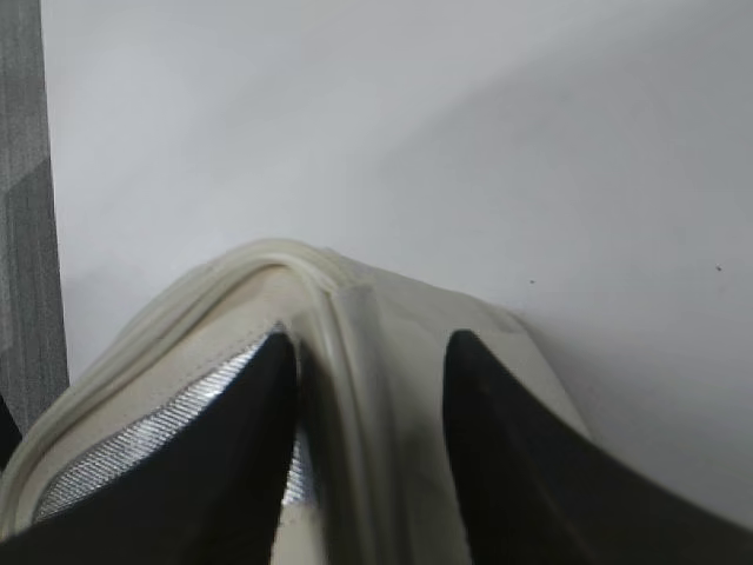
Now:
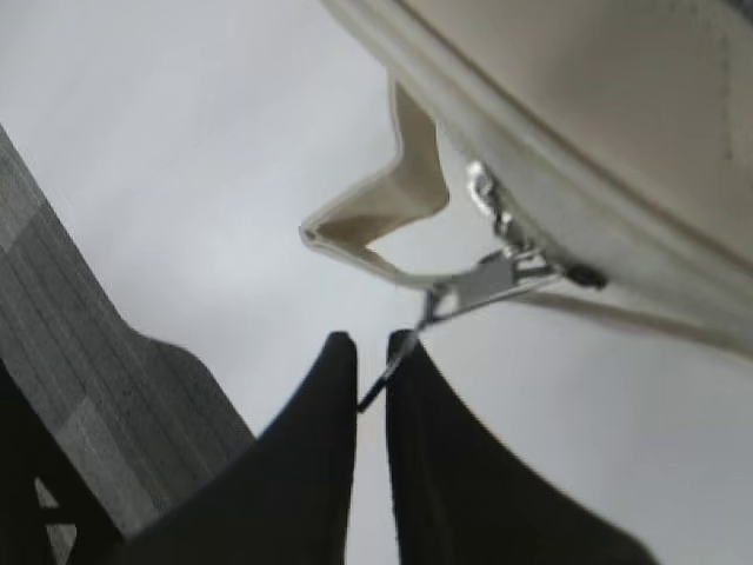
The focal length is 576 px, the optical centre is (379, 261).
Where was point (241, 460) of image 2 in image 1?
on the gripper
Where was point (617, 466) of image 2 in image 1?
out of view
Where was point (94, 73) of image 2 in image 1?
[102, 199]
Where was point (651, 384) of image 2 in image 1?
out of view
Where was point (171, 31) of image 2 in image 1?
[159, 204]
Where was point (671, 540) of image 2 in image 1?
out of view
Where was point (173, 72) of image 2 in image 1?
[149, 242]
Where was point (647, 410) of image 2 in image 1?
out of view
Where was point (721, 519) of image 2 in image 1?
out of view
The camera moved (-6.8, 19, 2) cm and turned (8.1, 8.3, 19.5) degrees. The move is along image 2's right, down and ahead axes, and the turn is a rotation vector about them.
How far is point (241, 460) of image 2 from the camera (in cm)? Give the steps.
Same point in image 1: it moves with the camera, so can't triangulate
Depth by eye ≈ 7.5 cm
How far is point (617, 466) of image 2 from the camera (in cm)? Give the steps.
Same point in image 1: out of view, so can't triangulate
Depth by eye ≈ 18.5 cm
